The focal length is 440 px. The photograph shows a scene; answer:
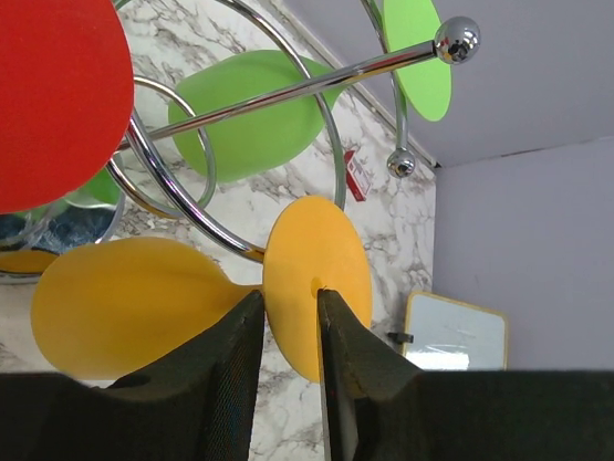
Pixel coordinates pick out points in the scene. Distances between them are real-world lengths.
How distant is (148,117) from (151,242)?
21.7cm

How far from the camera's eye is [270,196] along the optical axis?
51.4cm

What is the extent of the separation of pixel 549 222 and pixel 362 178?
1.374ft

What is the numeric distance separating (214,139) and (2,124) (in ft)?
0.620

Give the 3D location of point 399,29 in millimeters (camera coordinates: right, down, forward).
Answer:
(44, -94, 205)

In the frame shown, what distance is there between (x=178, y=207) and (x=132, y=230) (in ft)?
0.867

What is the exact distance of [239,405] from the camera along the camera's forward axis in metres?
0.095

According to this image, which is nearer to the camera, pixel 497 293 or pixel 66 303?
pixel 66 303

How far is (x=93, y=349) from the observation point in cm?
19.9

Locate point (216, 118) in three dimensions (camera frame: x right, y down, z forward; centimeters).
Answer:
(-4.1, -5.0, 19.7)

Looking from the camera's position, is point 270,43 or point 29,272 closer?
point 29,272

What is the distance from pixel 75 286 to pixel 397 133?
17.2cm

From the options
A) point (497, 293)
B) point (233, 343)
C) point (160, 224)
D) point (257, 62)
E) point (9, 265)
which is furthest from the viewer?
point (497, 293)

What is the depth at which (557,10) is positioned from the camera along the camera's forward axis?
0.540 metres

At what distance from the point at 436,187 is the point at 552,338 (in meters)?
0.400

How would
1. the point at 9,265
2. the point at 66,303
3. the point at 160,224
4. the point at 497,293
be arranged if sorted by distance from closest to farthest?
1. the point at 66,303
2. the point at 9,265
3. the point at 160,224
4. the point at 497,293

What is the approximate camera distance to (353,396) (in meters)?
0.060

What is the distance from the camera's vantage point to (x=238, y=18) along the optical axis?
1.628 feet

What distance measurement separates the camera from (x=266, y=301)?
0.143 m

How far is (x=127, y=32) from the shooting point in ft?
1.261

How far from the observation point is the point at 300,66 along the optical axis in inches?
9.63

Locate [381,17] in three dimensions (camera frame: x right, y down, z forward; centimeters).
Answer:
(3.4, -9.7, 19.9)

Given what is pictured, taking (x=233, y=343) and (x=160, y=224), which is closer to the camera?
(x=233, y=343)
